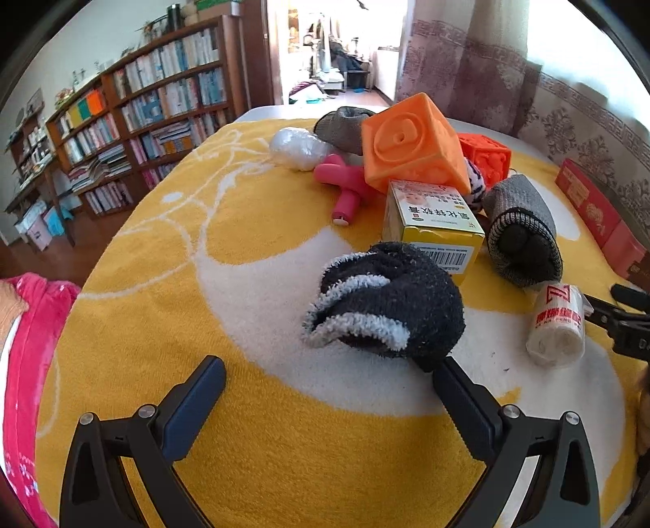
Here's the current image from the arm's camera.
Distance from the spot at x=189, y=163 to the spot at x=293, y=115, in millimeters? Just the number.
247

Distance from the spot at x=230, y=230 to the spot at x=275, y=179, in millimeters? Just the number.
77

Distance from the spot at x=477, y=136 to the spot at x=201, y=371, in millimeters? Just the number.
305

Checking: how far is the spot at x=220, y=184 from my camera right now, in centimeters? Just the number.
21.6

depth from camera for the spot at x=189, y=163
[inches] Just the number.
10.0

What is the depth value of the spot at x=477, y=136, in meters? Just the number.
0.196

